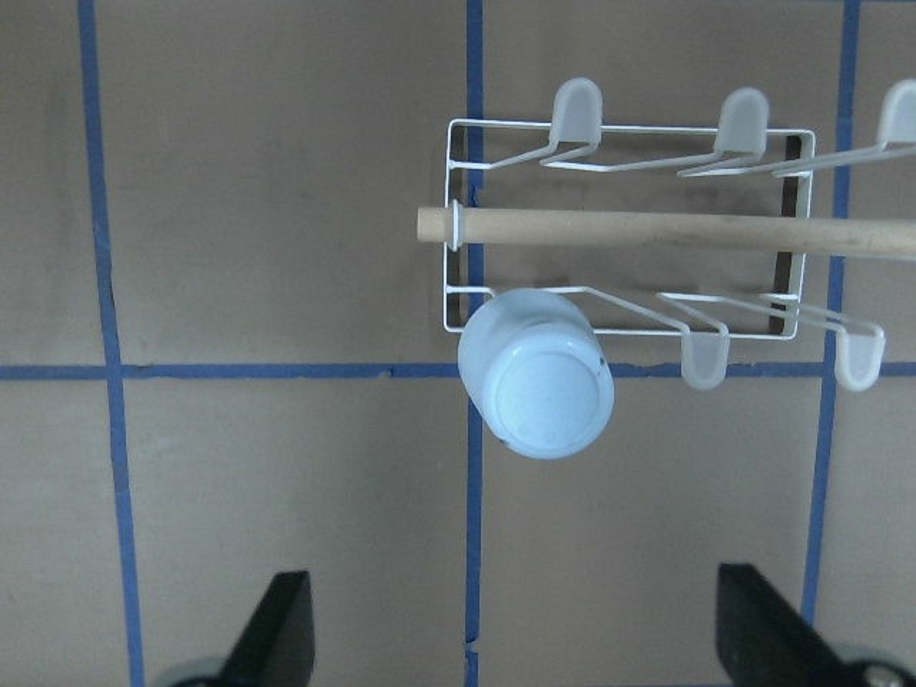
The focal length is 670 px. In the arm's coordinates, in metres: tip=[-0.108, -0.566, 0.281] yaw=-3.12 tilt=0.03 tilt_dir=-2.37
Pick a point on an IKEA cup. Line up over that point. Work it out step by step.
IKEA cup: pixel (536, 375)
Spot straight below the gripper: (470, 391)
Offset right in the image ≈ 0.024 m
Offset up in the image ≈ 0.032 m
Image right, in the arm's axes = (cos(yaw), sin(yaw)) = (cos(-3.12), sin(-3.12)) = (-1.000, -0.022)
Image up, in the arm's axes = (-sin(yaw), cos(yaw)) = (0.022, -1.000)
Move = offset right · image right + offset up · image up = 0.024 · (-1.000, -0.022) + 0.032 · (0.022, -1.000) = (-0.023, -0.033) m
Target = tip + move = (-0.108, -0.566) + (-0.023, -0.033) = (-0.131, -0.599) m
Length of the move = √((-0.023)² + (-0.033)²) = 0.040 m
Lined up already (within 0.02 m)? 0.040 ≥ 0.02, so no
